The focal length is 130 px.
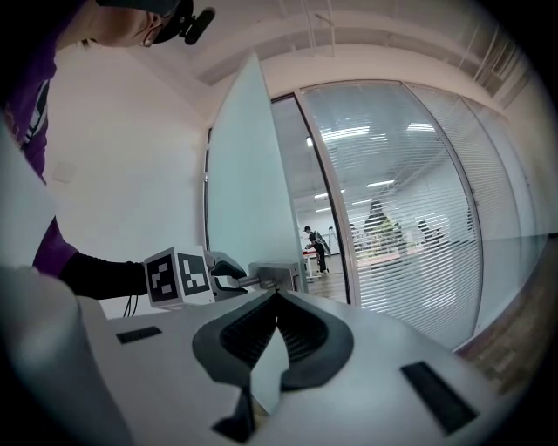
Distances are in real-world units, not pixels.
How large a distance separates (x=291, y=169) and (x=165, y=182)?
83.4cm

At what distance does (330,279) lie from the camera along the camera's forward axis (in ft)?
2.12

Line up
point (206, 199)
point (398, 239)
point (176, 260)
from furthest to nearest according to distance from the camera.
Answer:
point (206, 199)
point (398, 239)
point (176, 260)

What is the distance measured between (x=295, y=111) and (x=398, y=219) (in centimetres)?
105.5

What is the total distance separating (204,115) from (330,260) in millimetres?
1770

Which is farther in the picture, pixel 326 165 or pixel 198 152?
pixel 198 152

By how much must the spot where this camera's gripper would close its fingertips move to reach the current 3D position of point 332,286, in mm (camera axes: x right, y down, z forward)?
(304, 287, 533)

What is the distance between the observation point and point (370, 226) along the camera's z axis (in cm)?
61.1

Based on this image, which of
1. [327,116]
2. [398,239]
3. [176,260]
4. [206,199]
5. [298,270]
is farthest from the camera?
[206,199]

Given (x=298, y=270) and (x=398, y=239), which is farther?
(x=398, y=239)

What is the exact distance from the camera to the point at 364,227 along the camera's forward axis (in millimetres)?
619

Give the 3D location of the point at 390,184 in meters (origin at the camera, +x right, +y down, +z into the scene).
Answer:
(0.639, -0.223, 0.595)

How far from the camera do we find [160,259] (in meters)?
0.13

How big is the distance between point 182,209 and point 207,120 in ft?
3.48

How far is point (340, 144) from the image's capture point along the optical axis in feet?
2.32

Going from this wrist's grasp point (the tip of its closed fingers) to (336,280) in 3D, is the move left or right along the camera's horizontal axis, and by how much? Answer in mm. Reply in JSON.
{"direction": "right", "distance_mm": 319}

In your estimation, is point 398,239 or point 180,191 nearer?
point 398,239

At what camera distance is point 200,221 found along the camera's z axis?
0.95m

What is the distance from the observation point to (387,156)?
0.61 metres

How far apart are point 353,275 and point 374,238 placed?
225 mm

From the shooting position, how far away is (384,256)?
56.7cm

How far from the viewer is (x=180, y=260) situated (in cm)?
13.4

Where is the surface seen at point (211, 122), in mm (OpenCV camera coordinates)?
(-738, -1127, 1157)

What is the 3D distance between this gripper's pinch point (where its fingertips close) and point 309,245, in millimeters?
633

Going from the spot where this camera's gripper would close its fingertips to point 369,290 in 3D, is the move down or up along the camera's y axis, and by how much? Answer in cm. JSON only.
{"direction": "down", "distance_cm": 30.2}

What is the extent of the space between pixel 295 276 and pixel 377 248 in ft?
2.00

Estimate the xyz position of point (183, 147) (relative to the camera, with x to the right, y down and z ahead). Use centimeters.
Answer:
(-75.3, -60.7, 83.1)
